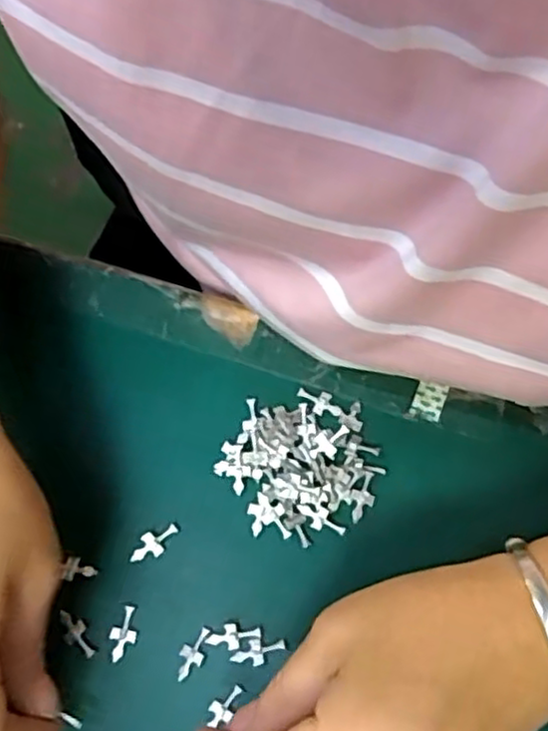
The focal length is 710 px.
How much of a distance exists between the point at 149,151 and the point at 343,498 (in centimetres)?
14.7

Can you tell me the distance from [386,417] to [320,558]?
0.065 meters

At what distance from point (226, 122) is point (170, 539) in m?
0.161

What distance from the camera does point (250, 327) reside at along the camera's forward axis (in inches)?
12.50

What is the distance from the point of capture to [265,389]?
0.304 metres

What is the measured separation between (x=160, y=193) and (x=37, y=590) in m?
0.143

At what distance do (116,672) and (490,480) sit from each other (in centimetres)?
16.7

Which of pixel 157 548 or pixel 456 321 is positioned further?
pixel 157 548

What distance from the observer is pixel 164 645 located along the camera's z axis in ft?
0.899

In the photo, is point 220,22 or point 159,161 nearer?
point 220,22

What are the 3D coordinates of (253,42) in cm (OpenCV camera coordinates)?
(-0.5, -8.6, 20.2)

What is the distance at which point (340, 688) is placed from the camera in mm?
191

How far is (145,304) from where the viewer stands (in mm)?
326

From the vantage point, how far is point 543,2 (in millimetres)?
161

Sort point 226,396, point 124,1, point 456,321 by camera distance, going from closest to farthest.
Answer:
1. point 124,1
2. point 456,321
3. point 226,396

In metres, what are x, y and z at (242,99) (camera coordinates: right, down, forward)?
(-0.008, -0.075, 0.212)

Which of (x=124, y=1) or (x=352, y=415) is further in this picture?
(x=352, y=415)

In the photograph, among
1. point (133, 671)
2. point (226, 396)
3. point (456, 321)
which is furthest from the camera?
point (226, 396)

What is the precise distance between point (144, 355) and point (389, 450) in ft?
0.377

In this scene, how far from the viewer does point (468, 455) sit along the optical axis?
11.21 inches

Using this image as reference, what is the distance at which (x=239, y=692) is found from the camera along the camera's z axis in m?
0.264

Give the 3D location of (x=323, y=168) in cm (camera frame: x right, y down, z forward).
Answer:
(1.6, -5.8, 21.8)

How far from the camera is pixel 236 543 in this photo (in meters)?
0.284
